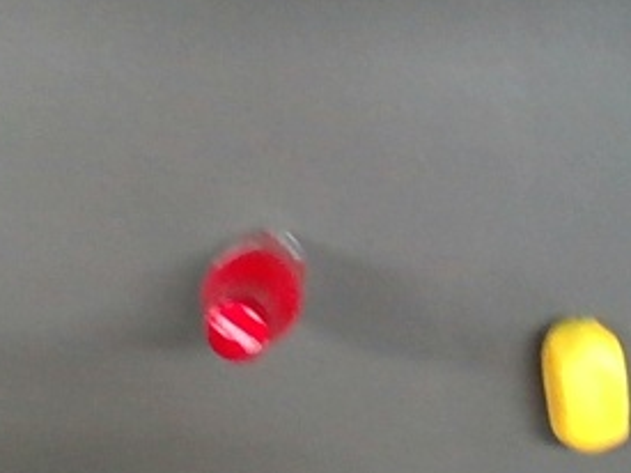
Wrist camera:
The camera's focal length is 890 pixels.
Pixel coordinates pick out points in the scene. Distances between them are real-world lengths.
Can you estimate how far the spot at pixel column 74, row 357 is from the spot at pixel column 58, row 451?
6.8 cm or so.
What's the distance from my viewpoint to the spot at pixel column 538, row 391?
Depth: 57.7 cm.
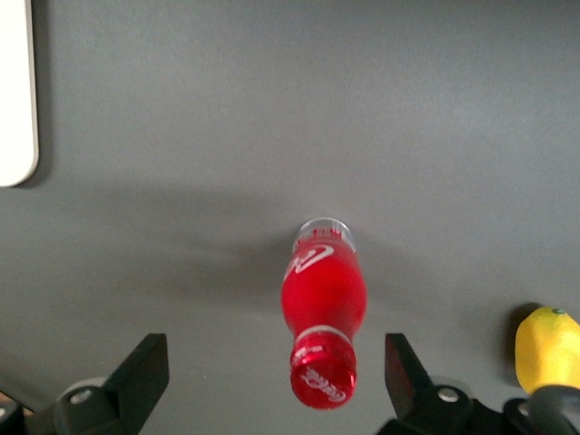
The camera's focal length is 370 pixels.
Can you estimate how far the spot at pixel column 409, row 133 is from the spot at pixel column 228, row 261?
19.1 cm or so.
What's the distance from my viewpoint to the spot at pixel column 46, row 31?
Depth: 30.8 cm.
